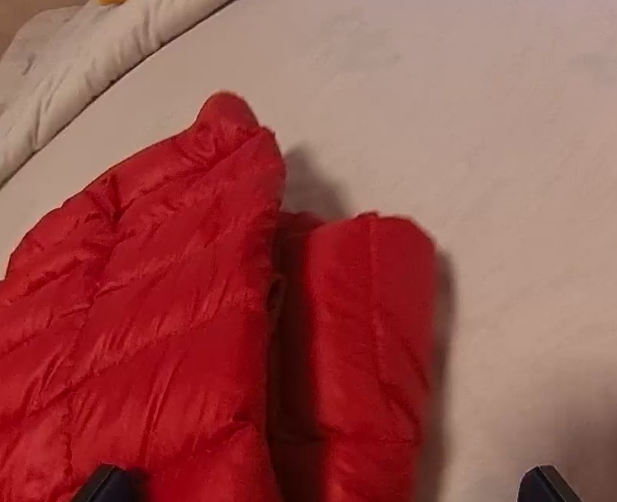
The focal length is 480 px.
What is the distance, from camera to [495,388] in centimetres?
14.8

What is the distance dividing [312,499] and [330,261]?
0.244 ft

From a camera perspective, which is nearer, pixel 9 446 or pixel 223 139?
pixel 9 446

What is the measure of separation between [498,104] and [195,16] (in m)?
0.503

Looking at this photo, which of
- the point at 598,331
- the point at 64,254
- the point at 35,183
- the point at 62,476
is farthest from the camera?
the point at 35,183

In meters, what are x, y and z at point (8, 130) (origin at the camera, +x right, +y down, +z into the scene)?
(-0.519, -0.233, 0.702)

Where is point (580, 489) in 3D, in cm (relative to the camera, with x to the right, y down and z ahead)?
(8.3, 6.9, 11.5)

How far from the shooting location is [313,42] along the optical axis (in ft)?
1.223

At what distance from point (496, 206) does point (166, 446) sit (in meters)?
0.157

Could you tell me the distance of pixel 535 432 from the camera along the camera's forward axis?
0.133m

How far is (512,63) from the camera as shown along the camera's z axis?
241mm

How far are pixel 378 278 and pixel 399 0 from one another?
300mm

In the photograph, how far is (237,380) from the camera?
4.57 inches

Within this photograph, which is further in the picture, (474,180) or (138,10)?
(138,10)

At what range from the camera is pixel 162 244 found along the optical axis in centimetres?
17.3

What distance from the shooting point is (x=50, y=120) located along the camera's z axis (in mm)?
669

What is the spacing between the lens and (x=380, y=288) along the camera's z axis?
15.0cm

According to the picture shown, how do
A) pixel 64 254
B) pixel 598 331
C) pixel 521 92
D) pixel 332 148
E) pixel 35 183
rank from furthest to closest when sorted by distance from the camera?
pixel 35 183, pixel 332 148, pixel 521 92, pixel 64 254, pixel 598 331

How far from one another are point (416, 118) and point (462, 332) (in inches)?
5.19

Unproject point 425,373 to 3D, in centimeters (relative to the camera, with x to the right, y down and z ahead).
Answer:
(3.7, 3.8, 14.4)

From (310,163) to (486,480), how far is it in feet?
0.640

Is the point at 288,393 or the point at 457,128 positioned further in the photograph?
the point at 457,128

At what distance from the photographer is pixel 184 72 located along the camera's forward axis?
49.4 cm
